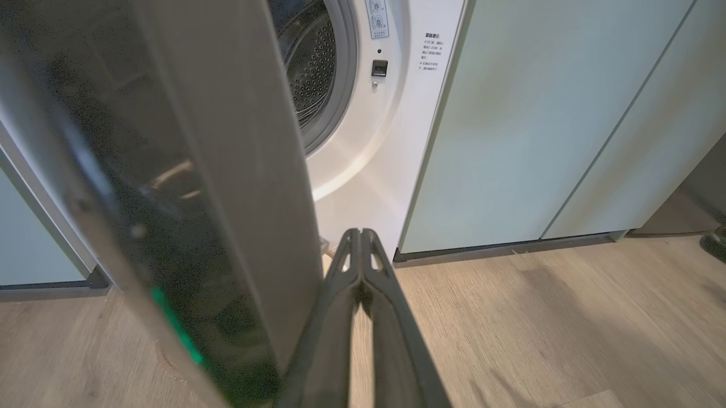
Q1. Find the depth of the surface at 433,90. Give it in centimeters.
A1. About 43 cm.

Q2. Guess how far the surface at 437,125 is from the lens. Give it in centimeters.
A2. About 47 cm.

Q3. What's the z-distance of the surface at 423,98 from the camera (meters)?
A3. About 0.43 m.

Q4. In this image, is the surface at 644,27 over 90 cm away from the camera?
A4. No.

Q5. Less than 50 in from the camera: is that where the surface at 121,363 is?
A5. Yes.

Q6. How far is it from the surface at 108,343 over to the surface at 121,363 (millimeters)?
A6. About 62 mm.

